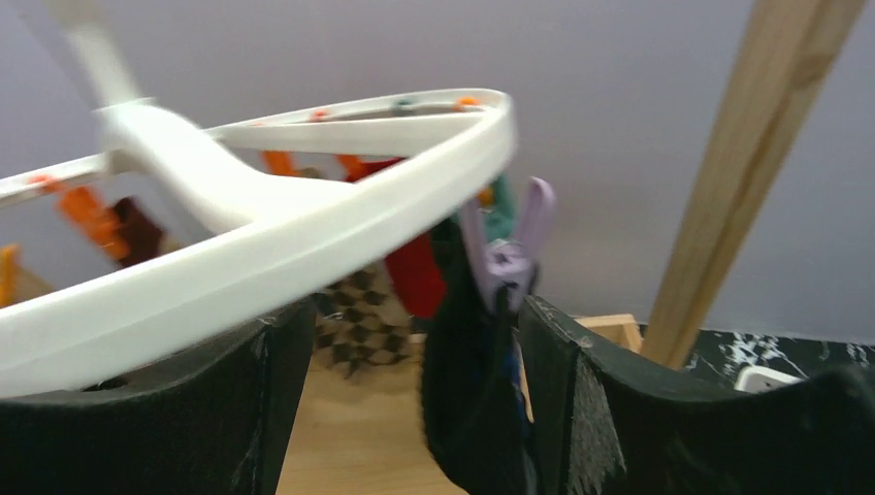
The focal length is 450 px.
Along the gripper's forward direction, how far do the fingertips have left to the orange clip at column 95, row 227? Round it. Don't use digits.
Four inches.
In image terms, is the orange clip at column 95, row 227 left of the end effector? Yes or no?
Yes.
